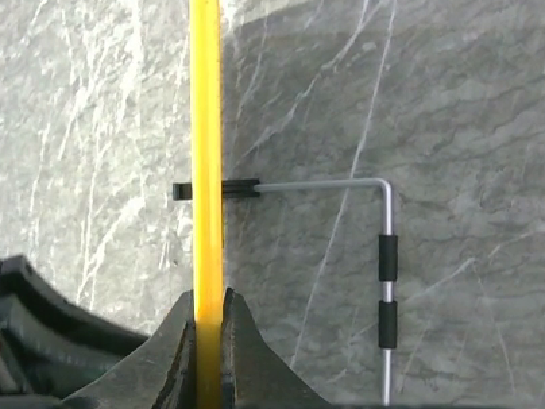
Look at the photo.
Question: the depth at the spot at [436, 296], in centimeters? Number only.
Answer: 28.8

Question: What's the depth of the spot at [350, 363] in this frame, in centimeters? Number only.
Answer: 32.4

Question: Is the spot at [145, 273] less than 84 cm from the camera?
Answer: Yes

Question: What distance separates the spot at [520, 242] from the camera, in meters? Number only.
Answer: 0.261

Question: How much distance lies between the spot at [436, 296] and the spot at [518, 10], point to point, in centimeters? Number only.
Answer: 14.5

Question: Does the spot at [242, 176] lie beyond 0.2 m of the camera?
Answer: Yes

